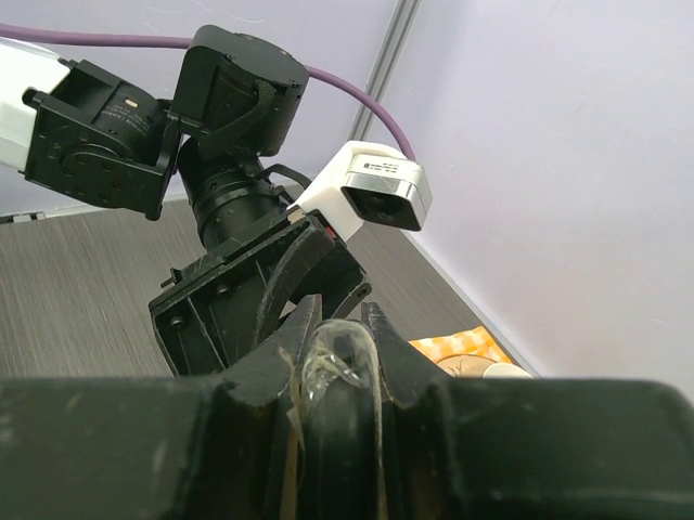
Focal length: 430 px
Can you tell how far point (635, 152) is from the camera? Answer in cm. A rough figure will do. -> It's about 58 cm away.
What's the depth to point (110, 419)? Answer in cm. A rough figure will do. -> That's 3 cm.
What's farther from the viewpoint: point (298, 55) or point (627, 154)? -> Point (298, 55) is farther.
